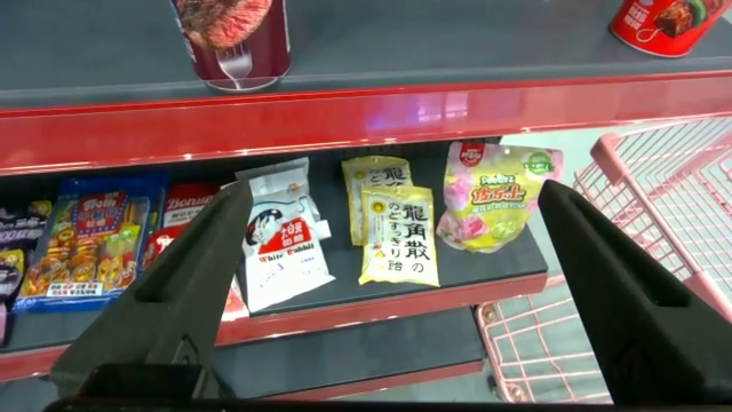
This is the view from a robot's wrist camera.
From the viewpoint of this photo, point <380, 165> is 0.745 m away.
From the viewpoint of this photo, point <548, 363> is 0.995 m away.
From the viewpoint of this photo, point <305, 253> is 0.615 m away.
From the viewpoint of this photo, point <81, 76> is 0.247 m away.
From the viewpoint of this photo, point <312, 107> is 0.257 m away.
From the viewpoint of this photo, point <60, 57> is 0.260 m away.
